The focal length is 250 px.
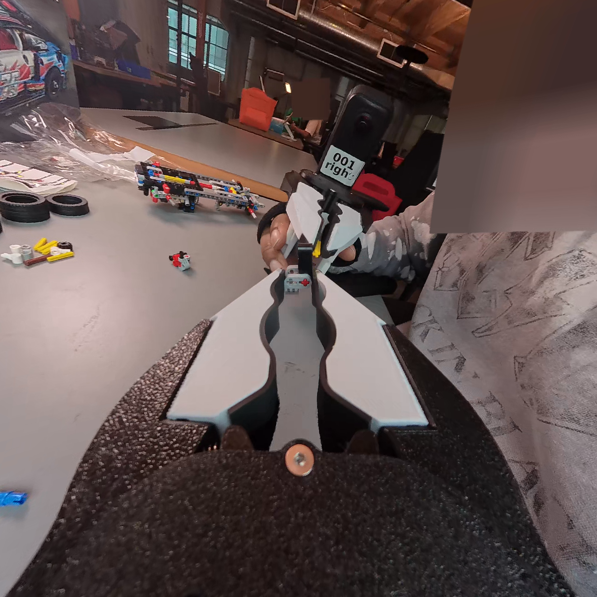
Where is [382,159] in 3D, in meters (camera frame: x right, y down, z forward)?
(1.464, -2.425, 4.375)

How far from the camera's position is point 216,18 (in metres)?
4.483

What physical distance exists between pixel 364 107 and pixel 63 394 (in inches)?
12.84

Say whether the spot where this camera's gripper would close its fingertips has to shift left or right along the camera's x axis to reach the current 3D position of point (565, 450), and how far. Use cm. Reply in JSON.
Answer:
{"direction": "right", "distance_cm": 17.0}

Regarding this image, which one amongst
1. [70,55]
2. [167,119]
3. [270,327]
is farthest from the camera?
[167,119]

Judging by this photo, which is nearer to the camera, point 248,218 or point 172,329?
point 172,329

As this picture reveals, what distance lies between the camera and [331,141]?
0.250 m

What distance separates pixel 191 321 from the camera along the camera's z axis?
0.259 m

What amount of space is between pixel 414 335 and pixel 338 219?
0.598ft

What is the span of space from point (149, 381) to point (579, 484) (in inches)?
9.48

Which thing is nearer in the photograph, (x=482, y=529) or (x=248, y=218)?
(x=482, y=529)

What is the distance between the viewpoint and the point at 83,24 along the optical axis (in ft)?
6.582

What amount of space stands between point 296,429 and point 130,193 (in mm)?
487

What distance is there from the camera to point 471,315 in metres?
0.248

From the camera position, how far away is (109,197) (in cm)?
41.5

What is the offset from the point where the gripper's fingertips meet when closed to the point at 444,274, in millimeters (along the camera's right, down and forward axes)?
(175, -14, 147)

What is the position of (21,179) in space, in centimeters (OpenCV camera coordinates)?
(-39.4, -16.9, 35.6)

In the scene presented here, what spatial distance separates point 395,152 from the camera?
4.161 metres

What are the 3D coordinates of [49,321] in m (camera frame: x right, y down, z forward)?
(-0.211, 0.019, 0.212)

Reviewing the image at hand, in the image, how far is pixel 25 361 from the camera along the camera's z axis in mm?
182

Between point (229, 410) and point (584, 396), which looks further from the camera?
point (584, 396)

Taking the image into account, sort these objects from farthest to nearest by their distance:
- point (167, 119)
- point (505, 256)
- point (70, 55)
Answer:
point (167, 119)
point (70, 55)
point (505, 256)

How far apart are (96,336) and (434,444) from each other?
0.842 ft

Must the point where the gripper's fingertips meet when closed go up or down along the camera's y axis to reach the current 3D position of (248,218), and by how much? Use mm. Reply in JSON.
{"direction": "up", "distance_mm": 152}

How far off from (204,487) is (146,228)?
41.5 cm

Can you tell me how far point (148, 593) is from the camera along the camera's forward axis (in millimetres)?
36

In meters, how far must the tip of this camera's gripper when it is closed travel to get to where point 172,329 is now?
0.159
